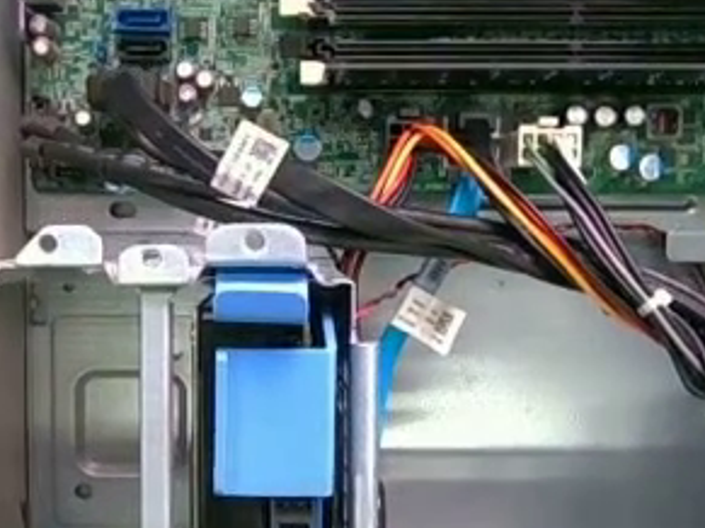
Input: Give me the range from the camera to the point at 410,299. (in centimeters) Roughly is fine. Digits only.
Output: 27
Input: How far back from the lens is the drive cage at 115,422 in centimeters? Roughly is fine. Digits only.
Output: 32
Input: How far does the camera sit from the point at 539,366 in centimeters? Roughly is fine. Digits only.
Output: 33
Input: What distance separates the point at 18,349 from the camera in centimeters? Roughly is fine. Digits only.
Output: 30
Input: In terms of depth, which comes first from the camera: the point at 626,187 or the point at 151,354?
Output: point at 151,354
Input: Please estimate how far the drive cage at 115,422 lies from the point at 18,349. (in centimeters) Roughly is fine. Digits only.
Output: 4
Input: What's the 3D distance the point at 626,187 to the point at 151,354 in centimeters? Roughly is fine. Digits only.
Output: 19
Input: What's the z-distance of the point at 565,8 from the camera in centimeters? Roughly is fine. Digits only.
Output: 30
